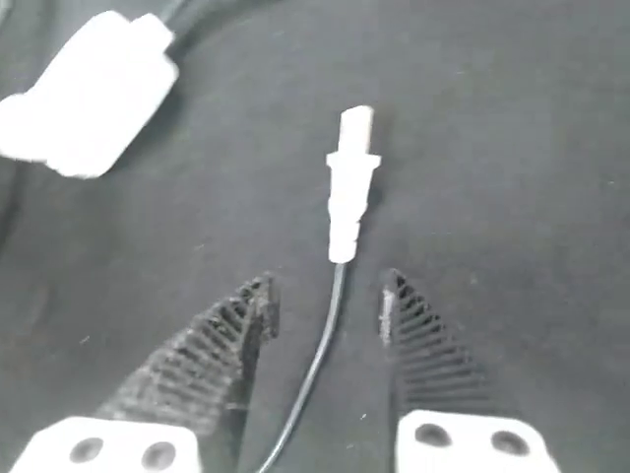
How far is the plug @ (349, 186) from where the picture was taken?
1) 15.9cm
2) 33.9cm
=> 1) 15.9cm
How far is point (270, 426) from where the picture was taken?
1) 17.3cm
2) 8.4cm
=> 1) 17.3cm
How far is point (527, 109) from where the picture was taken?
1) 46.3cm
2) 27.5cm
3) 16.3cm
4) 9.7cm
=> 3) 16.3cm
How far is point (501, 370) from where the picture was taken?
1) 25.9cm
2) 17.0cm
=> 2) 17.0cm
